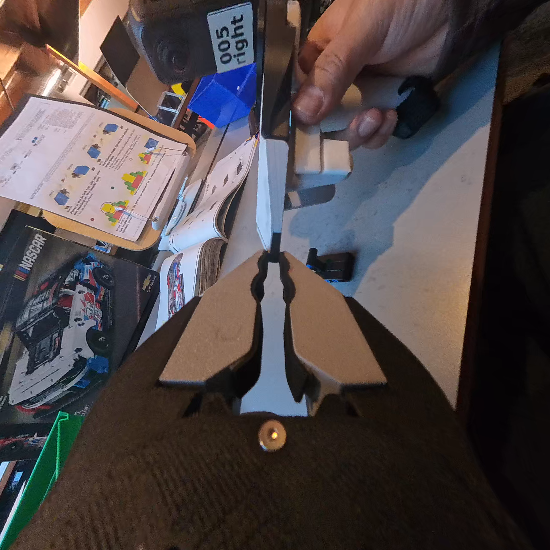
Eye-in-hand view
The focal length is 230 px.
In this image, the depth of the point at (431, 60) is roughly 15.0cm.
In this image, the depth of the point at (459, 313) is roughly 12.9cm.
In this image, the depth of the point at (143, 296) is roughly 58.9cm.
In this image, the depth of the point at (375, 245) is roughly 18.2cm.
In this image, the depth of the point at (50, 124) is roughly 55.8cm.
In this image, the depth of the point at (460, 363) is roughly 12.0cm.
